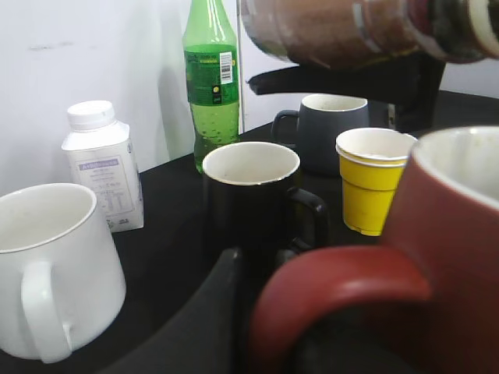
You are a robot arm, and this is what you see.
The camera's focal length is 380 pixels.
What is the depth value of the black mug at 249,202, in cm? 28.6
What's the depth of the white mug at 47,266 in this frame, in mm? 221
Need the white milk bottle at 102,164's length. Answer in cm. 12.5
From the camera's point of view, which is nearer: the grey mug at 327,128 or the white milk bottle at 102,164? white milk bottle
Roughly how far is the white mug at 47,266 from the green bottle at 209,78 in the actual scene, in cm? 26.5
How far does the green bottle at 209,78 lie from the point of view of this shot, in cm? 42.2
